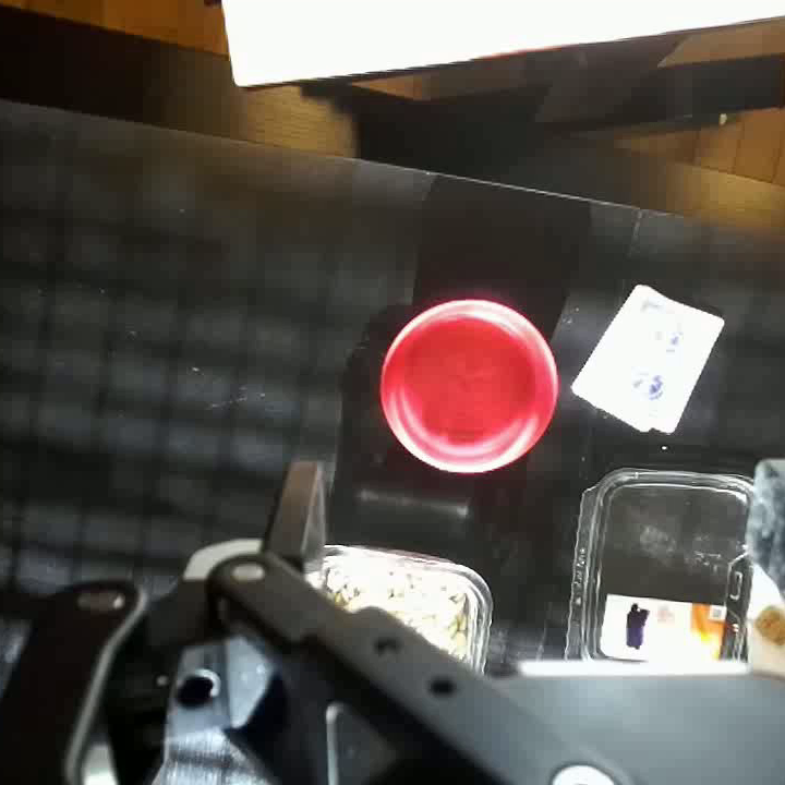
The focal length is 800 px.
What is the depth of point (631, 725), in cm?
8.7
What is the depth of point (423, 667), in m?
0.088
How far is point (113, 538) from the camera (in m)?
0.653
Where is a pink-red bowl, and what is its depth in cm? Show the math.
Position in the image: (468, 387)
Opposite edges: (379, 386), (558, 386)
Span in pixels = 558 - 379 = 179 px
Physical span ≈ 12.8 cm
Depth = focal length * physical span / span in pixels = 800 * 12.8 / 179 = 57.2 cm
